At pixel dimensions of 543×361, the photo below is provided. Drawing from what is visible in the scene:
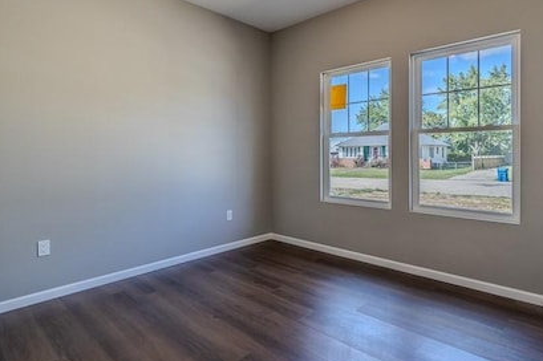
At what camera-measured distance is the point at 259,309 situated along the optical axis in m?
2.65

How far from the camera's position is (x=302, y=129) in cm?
416

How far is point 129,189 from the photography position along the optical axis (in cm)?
337

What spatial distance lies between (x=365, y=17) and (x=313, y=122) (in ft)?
4.27

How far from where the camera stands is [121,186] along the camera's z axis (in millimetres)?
3316

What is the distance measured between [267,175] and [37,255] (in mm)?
2508

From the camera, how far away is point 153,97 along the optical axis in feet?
11.3

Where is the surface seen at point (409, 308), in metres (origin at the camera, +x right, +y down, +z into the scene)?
(1.04, 0.94, 2.51)

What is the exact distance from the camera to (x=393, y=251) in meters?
3.33

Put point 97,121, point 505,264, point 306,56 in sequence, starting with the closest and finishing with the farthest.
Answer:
1. point 505,264
2. point 97,121
3. point 306,56

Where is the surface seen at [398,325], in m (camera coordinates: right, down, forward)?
(0.87, 0.97, 2.29)

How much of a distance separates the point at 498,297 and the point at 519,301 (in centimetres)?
14

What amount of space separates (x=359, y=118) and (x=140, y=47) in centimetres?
235

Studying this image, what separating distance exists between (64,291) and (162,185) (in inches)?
45.9

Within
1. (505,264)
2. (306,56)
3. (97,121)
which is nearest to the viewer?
(505,264)

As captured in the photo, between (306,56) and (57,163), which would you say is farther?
(306,56)

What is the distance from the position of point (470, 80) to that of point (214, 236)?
3100 mm

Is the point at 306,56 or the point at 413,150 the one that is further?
the point at 306,56

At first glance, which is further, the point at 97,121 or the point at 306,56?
the point at 306,56

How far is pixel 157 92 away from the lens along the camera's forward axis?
3.48 meters

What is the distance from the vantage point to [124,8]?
3.19m

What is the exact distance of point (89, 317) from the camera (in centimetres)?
267

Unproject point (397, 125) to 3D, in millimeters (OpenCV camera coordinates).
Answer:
(1271, -558, 3229)
